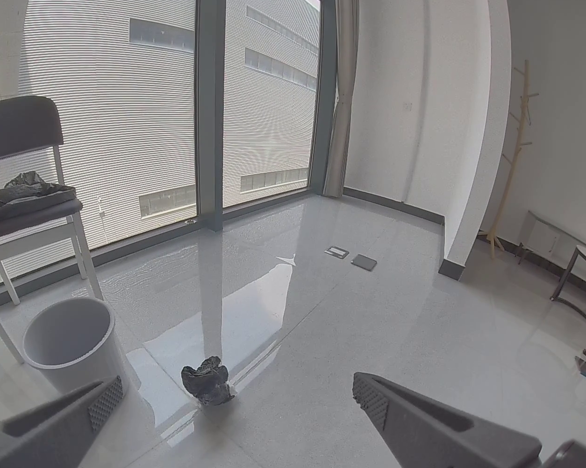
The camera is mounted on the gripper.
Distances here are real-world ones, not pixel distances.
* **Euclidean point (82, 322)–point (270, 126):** 1.86 m.
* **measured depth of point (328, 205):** 2.35 m.
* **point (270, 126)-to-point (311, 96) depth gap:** 0.41 m.
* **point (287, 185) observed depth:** 2.37 m.
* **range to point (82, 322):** 0.44 m.
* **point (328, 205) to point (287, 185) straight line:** 0.43 m.
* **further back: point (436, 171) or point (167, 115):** Point (436, 171).
